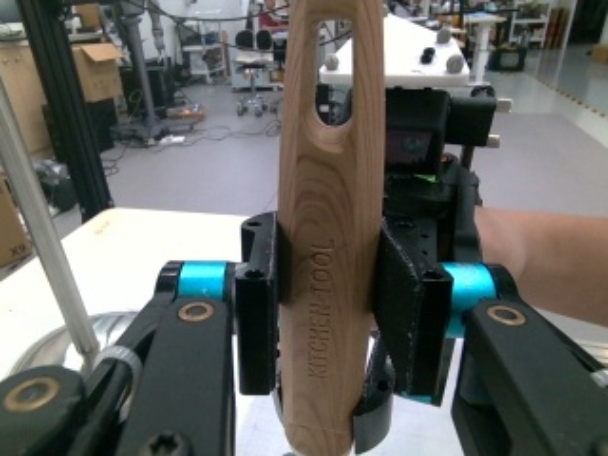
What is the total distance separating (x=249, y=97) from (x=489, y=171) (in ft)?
9.455

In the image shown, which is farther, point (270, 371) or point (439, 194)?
point (439, 194)

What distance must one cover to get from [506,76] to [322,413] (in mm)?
6042

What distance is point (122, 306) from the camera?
1.442ft

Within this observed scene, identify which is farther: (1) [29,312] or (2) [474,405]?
(1) [29,312]

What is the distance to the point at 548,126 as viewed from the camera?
3278mm

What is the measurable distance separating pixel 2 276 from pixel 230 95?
3633 millimetres

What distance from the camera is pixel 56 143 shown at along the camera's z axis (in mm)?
2852

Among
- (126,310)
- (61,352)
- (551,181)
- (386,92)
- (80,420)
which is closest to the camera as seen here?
(80,420)

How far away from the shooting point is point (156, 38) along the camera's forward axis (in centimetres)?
354.8

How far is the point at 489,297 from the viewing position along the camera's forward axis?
0.079 m

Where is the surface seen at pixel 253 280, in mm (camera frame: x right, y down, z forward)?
(-10, 10, 78)

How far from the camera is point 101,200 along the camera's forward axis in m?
1.319

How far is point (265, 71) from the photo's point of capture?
4.507 meters

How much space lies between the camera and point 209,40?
4.564 metres

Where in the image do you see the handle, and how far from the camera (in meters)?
[329,236], 0.091 meters

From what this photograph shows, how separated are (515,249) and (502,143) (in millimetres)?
3007

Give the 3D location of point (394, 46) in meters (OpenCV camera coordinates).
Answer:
(0.038, -0.076, 0.174)
